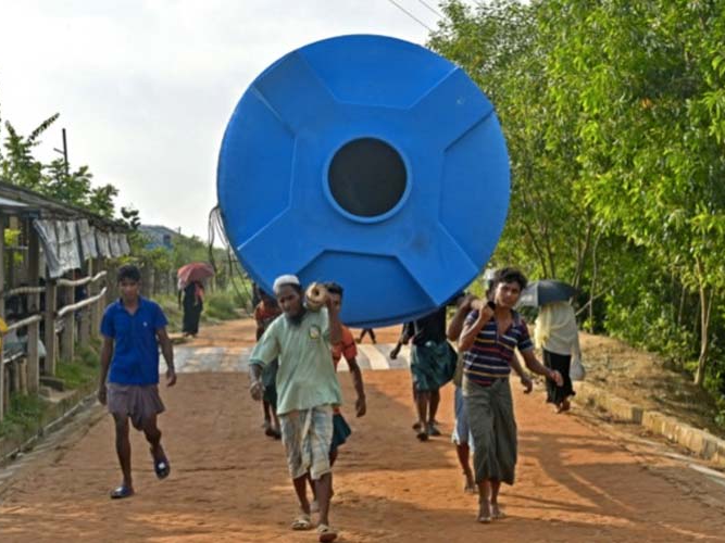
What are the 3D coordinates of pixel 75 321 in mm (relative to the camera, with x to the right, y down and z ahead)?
(-4573, 805, 18390)

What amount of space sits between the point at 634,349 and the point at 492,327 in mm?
11230

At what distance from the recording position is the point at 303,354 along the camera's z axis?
6.75 metres

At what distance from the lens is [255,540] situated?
22.1 feet

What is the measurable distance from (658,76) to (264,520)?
6612mm

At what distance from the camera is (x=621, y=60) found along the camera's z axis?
1153 centimetres

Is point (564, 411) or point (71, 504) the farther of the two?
point (564, 411)

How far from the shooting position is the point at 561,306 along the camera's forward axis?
12.3m

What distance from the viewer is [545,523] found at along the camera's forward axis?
7172mm

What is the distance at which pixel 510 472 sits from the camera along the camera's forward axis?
717 centimetres

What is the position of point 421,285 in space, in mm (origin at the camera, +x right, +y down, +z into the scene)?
(360, 83, 7081)

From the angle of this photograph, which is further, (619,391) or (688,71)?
(619,391)

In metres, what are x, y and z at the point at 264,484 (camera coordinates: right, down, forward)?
(-0.72, 1.58, 8.53)

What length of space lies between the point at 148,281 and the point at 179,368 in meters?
13.3

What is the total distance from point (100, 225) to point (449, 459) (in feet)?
38.1

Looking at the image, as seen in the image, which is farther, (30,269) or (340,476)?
(30,269)

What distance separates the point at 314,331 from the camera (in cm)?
675

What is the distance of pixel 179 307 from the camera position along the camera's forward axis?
31.2 m

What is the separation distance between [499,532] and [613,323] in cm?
1311

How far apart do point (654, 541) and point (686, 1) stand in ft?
20.3

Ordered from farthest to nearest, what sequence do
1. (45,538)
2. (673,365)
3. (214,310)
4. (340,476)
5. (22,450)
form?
(214,310)
(673,365)
(22,450)
(340,476)
(45,538)

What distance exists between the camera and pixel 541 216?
18319 millimetres

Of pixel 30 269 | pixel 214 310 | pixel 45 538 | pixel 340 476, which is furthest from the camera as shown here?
pixel 214 310
